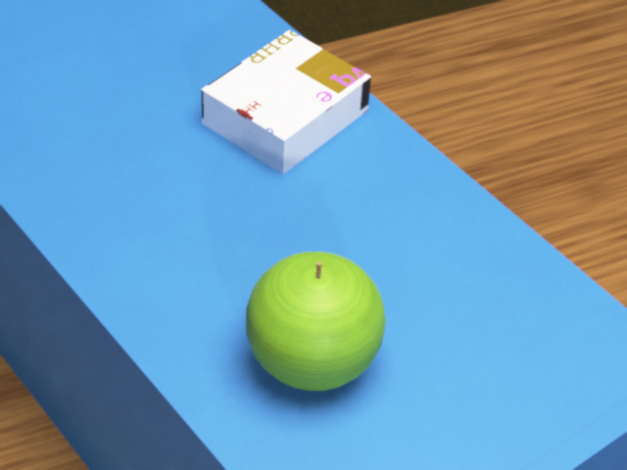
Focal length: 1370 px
How wide is the box, for grasping purposes? Reply in plain English.
Probably around 3.5in.
Estimate depth: the box. Reply in plain English.
Somewhere near 33.0in.
